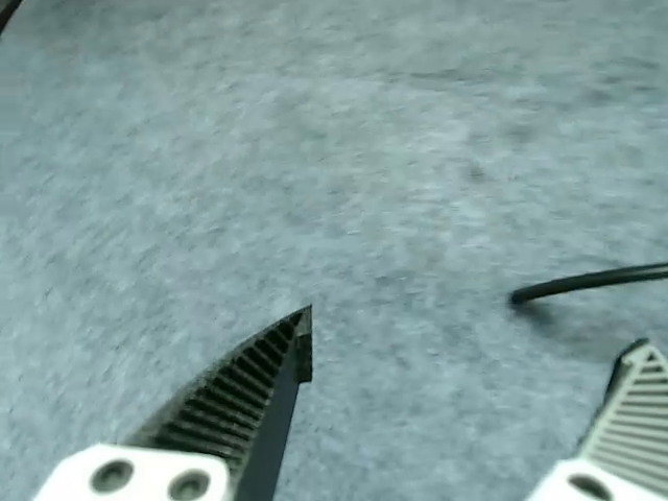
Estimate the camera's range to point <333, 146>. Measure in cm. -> about 19.6 cm
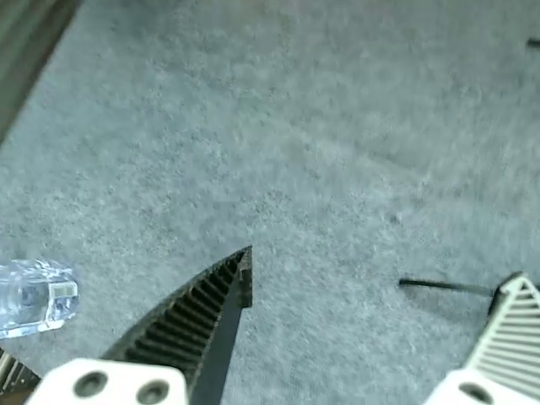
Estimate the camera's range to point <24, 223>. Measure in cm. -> about 35.3 cm
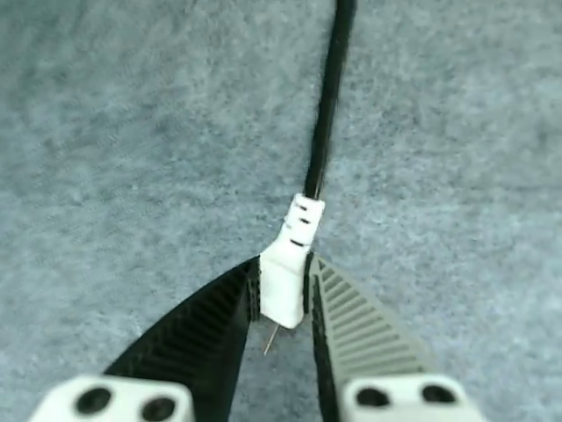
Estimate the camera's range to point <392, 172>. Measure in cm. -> about 10.7 cm
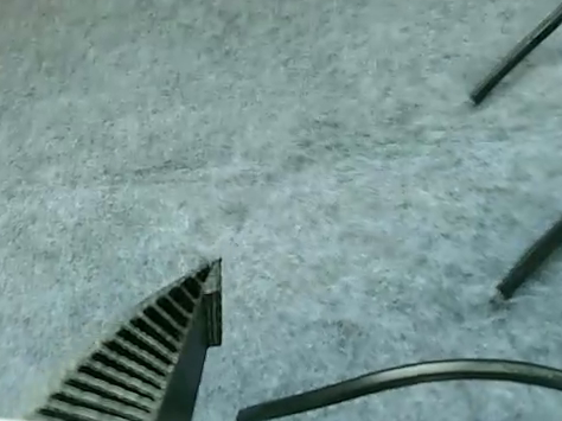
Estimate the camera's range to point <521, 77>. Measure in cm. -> about 20.4 cm
